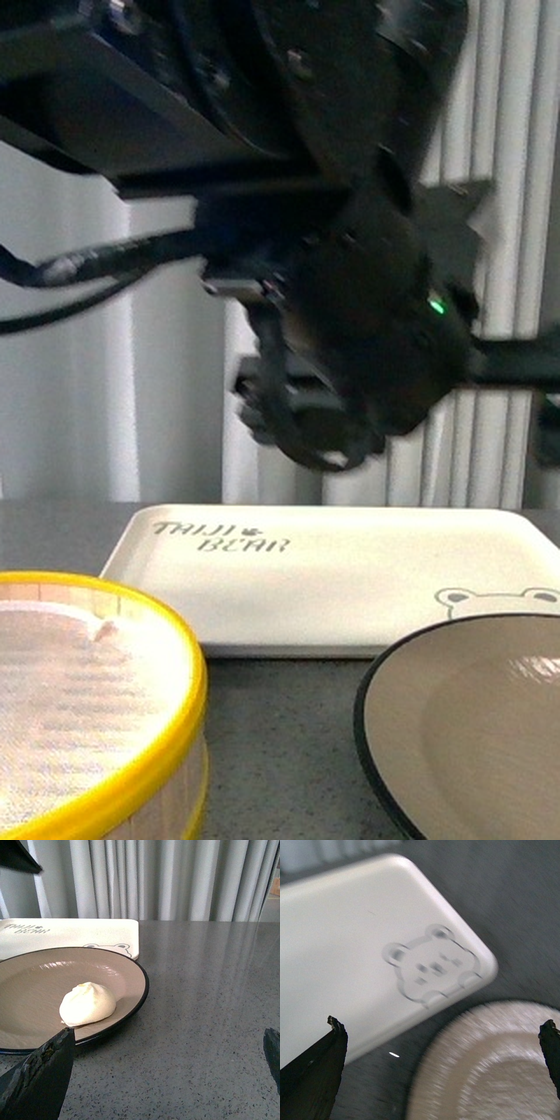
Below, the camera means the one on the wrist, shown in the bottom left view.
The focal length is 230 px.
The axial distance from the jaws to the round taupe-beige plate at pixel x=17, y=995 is 18 cm.
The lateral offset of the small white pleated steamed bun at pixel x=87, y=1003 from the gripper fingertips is 7 cm left.
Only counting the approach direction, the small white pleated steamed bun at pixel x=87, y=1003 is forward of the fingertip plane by 11 cm.
